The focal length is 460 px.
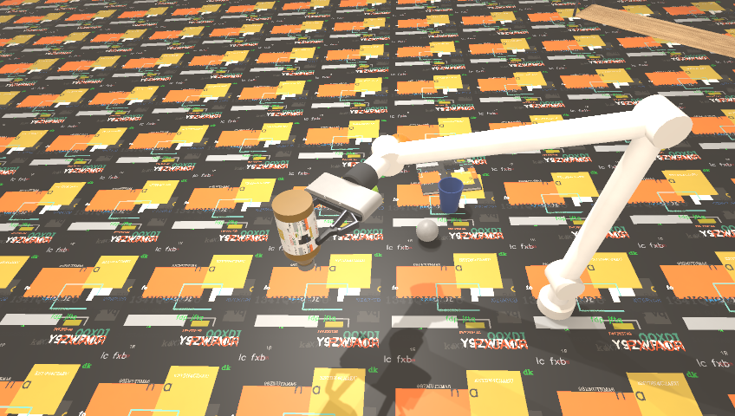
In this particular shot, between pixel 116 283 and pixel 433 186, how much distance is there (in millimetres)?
873

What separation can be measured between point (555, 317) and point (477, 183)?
0.461 metres

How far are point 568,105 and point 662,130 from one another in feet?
3.270

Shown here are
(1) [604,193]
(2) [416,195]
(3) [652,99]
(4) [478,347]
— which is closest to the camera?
(3) [652,99]

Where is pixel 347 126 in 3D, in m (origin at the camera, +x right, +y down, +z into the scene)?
(-0.068, -0.285, 1.597)

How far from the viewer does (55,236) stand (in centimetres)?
129.1

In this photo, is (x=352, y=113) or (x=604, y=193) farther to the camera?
(x=352, y=113)

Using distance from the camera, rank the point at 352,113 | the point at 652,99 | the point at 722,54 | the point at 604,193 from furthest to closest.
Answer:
the point at 722,54, the point at 352,113, the point at 604,193, the point at 652,99

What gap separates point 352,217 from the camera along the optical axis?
2.562ft

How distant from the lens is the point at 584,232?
85.0 cm

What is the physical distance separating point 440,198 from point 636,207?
1.705 feet

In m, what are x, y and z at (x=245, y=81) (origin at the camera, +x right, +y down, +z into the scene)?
(-0.501, -0.523, 1.891)

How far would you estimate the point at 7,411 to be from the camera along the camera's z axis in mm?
926

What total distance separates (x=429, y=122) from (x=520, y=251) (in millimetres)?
619

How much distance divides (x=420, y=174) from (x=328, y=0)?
1.588m

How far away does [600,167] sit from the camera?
4.420ft

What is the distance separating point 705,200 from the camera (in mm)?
1222

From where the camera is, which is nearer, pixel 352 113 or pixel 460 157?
pixel 460 157

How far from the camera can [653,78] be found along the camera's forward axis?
169.1 centimetres

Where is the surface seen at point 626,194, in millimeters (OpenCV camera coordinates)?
(433, -22, 768)

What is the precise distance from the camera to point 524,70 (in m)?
1.798

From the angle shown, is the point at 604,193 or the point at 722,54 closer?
the point at 604,193

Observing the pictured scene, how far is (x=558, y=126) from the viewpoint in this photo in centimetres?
75.0
